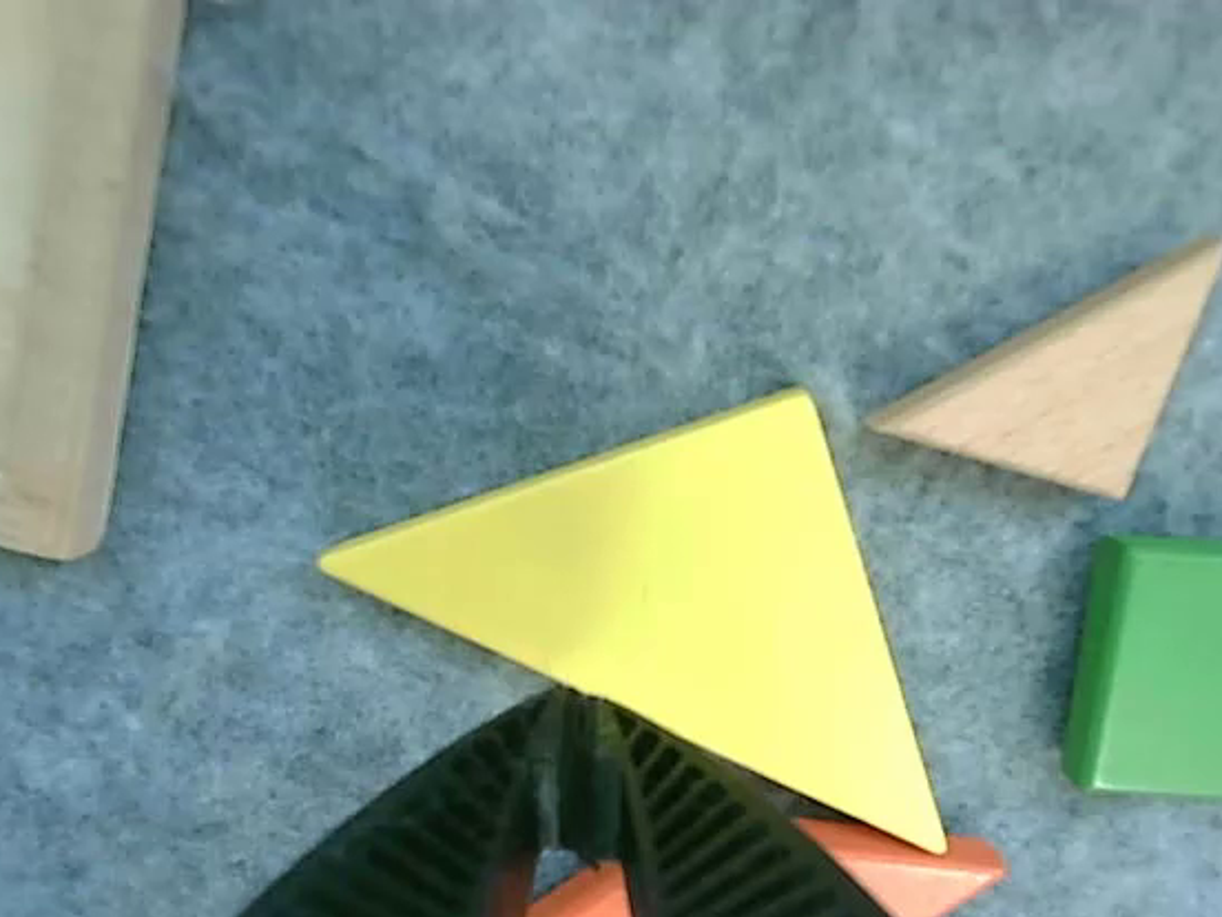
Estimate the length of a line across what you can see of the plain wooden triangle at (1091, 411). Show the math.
Actual size: about 2.4 cm
Edge pixels: (1043, 322), (1130, 484)
Apparent size = sqrt((1130 - 1043)^2 + (484 - 322)^2) = 184 px
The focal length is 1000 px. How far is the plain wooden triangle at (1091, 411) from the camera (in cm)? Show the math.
Distance = focal length * actual size / apparent size = 1000 * 2.4 / 184 = 13.0 cm
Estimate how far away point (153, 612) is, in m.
0.142
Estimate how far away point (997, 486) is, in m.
0.138
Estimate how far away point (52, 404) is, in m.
0.127
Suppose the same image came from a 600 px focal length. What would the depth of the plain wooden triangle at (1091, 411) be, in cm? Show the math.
Distance = focal length * actual size / apparent size = 600 * 2.4 / 184 = 7.8 cm
